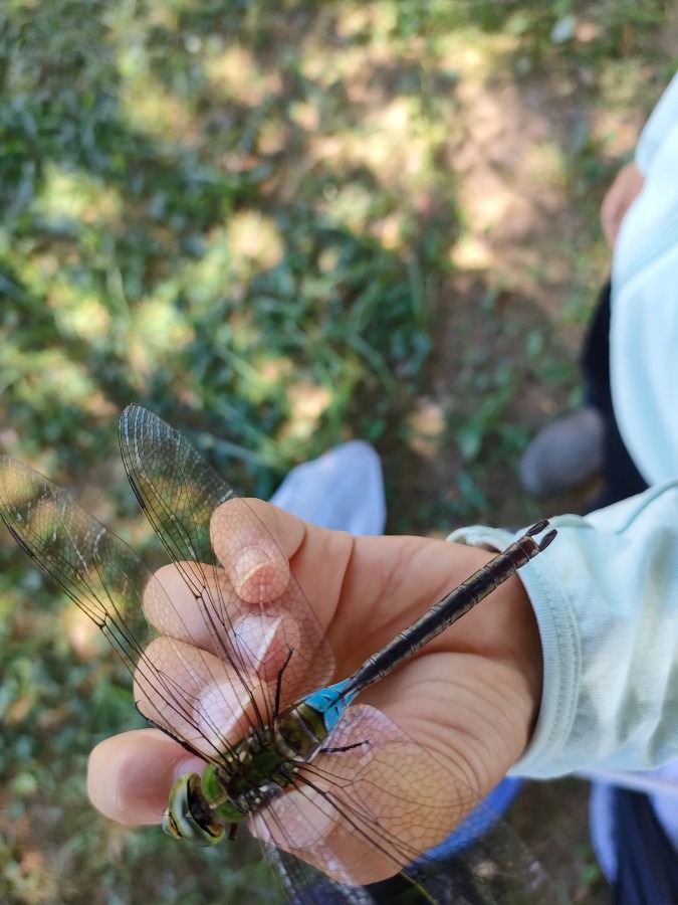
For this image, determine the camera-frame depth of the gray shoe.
Depth: 96.8 cm.
